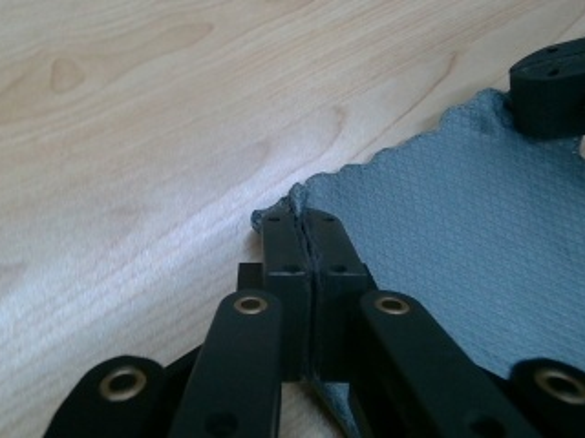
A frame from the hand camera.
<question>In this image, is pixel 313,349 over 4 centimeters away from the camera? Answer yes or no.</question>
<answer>yes</answer>
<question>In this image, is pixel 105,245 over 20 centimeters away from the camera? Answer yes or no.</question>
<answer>no</answer>
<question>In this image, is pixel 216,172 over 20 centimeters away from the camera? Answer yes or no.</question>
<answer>no</answer>
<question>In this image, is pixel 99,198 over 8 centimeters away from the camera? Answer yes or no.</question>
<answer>yes</answer>
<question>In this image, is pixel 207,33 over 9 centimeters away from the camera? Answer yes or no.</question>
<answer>yes</answer>
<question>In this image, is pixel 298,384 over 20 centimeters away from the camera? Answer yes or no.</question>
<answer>no</answer>
